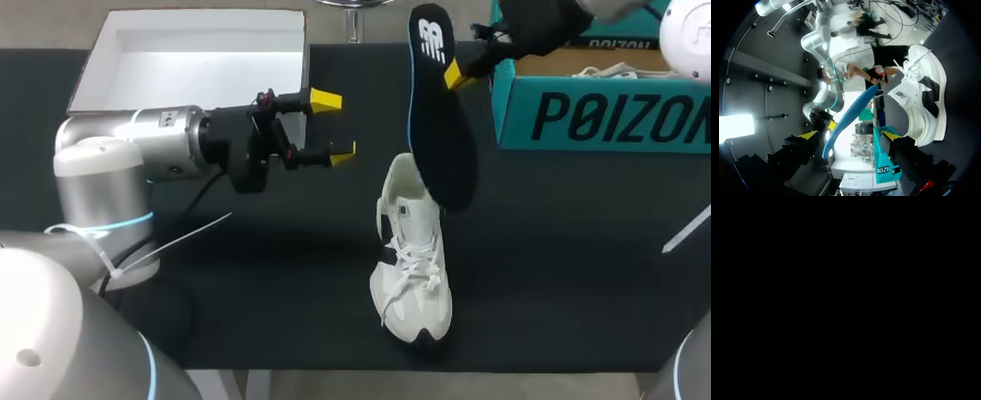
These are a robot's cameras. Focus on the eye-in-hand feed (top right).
Estimate the camera's range to the sneaker near 924,102. In meters, please. Just the number. Answer: 0.14
Is the spot at 884,119 less than 6 metres from the camera? Answer: Yep
For this image, is the camera closer to the spot at 814,47 or not, when compared with the spot at 886,31? Answer: Yep
From the camera's viewpoint, is the spot at 901,36 closer in than the spot at 870,122? Answer: Yep
Need depth of the spot at 798,131 from the camera. In meters, please. Just the number. Answer: 2.45
